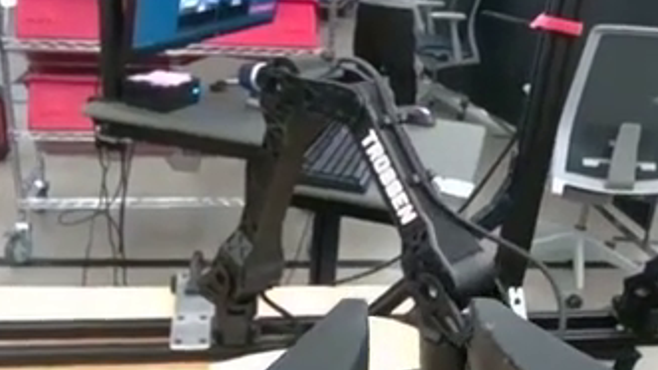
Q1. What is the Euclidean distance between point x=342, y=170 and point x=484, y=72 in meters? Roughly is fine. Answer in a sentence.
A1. Point x=484, y=72 lies at a distance from point x=342, y=170 of about 4.0 m.

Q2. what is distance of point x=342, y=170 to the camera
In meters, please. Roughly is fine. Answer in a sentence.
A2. The range from the camera to point x=342, y=170 is 1.3 m.

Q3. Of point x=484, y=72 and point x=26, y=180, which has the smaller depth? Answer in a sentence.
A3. Looking at point x=484, y=72 and point x=26, y=180, the camera sits closer to point x=26, y=180.

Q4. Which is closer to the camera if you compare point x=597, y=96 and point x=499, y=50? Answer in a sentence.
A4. Of point x=597, y=96 and point x=499, y=50, nearest the camera position is point x=597, y=96.

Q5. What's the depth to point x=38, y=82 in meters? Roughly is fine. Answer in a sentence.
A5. The picture puts point x=38, y=82 at a depth of 2.6 m.

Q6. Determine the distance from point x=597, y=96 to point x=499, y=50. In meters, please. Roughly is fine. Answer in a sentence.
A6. Between point x=597, y=96 and point x=499, y=50, the distance is 2.4 m.

